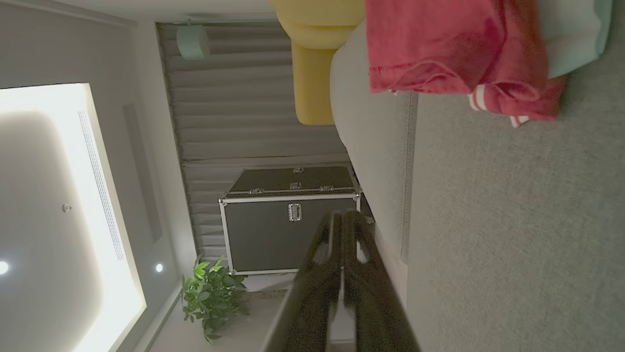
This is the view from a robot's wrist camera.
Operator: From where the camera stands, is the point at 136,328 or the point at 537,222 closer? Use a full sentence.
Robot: Looking at the point at 136,328 and the point at 537,222, what sits nearer the lens is the point at 537,222.
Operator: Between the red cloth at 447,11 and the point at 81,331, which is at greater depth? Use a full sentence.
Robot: Of the two, the red cloth at 447,11 and the point at 81,331, the farther is the point at 81,331.
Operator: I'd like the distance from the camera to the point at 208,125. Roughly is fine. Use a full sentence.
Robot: The distance from the camera to the point at 208,125 is 383 cm.
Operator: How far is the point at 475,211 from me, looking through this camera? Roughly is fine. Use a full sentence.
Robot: The distance between the lens and the point at 475,211 is 22 cm.
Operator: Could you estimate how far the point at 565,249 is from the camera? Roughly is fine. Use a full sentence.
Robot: The distance from the camera to the point at 565,249 is 14 cm.
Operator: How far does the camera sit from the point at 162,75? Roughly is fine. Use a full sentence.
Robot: The camera depth at the point at 162,75 is 364 cm.
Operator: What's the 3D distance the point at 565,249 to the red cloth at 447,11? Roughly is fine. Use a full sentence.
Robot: Measured in 3D, the distance from the point at 565,249 to the red cloth at 447,11 is 12 cm.
